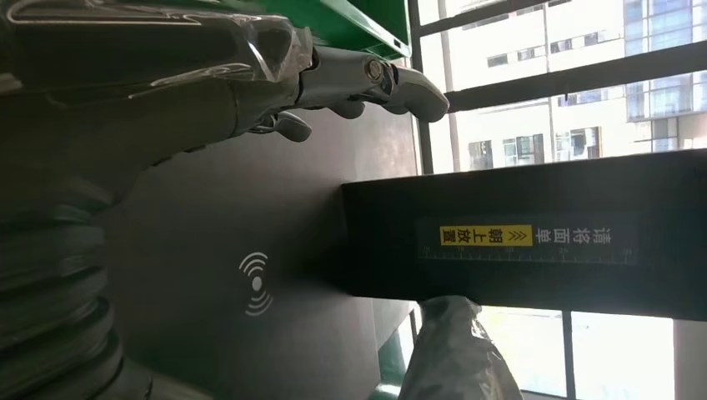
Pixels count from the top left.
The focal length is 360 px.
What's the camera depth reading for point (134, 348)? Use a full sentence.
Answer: Seen from the camera, point (134, 348) lies at a depth of 200 millimeters.
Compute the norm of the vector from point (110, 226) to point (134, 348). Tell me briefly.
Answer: Straight-line distance, point (110, 226) to point (134, 348): 70 millimeters.
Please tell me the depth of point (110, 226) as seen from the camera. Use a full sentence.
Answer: Looking through the camera, point (110, 226) is about 198 millimeters away.
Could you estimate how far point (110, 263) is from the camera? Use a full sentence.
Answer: Point (110, 263) has a depth from the camera of 194 millimeters.
